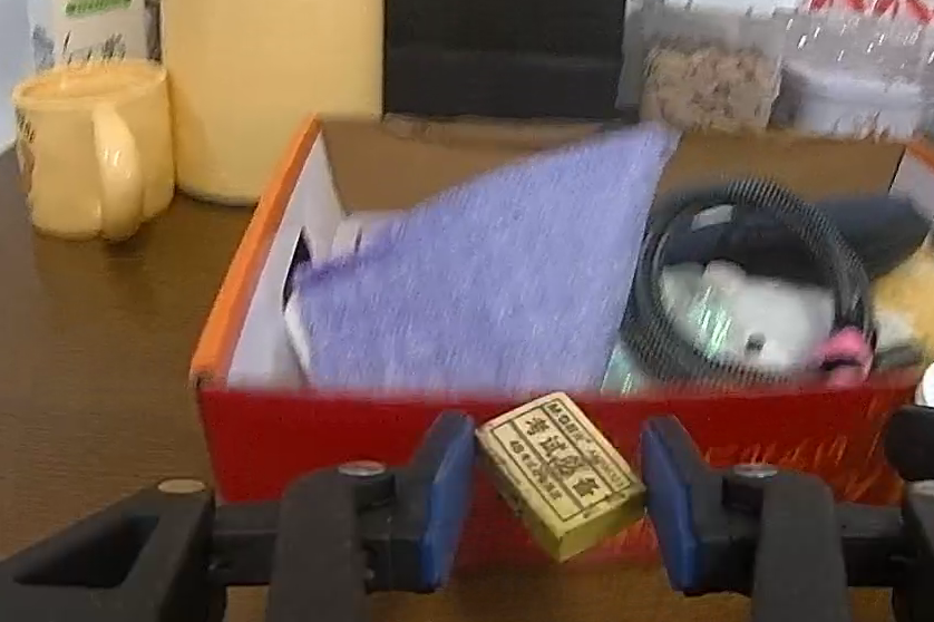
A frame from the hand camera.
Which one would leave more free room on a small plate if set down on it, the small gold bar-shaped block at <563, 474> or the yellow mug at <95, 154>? the small gold bar-shaped block
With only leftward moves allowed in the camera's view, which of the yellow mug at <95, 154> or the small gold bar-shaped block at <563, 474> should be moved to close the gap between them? the small gold bar-shaped block
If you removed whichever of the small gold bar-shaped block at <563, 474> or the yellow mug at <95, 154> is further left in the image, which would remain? the small gold bar-shaped block
